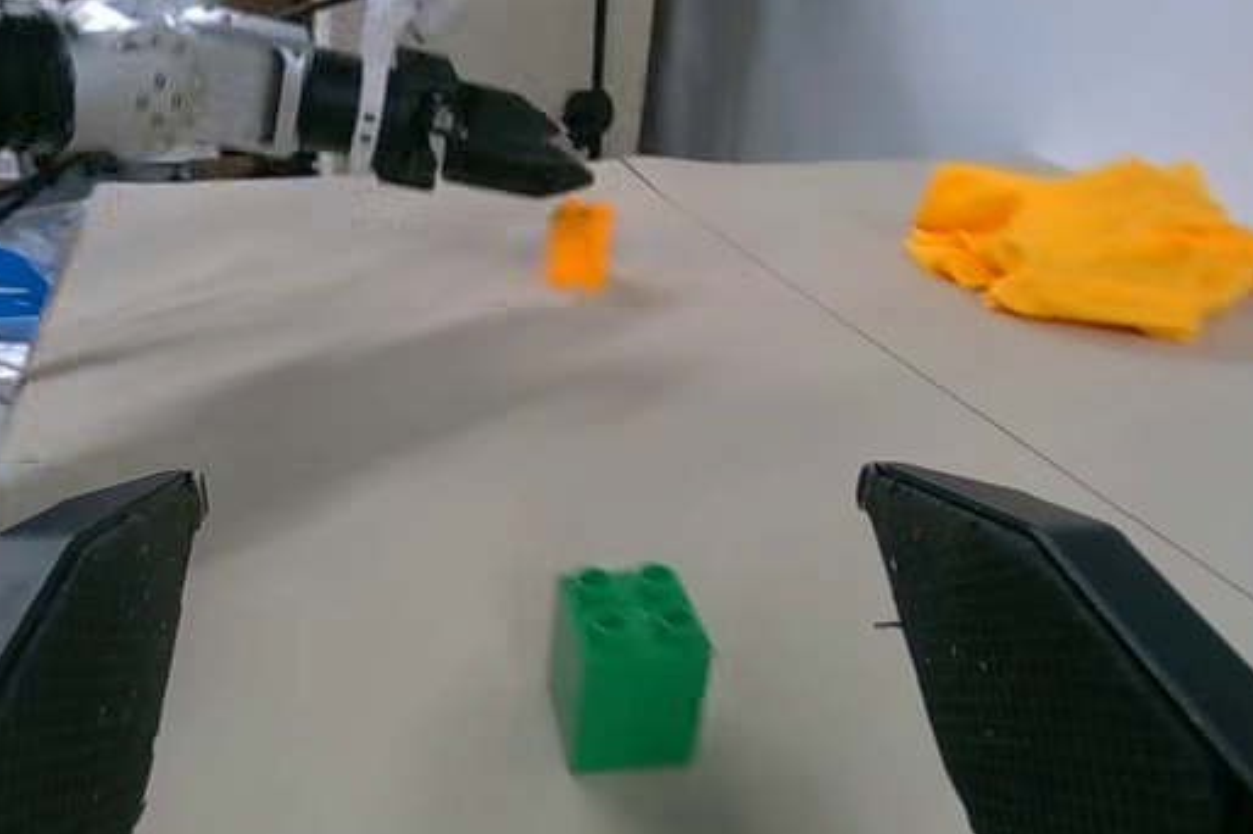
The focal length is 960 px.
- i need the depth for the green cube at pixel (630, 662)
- 9 in.
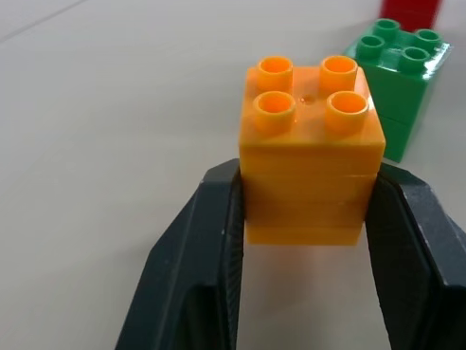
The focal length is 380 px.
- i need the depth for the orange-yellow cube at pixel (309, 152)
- 3 in.
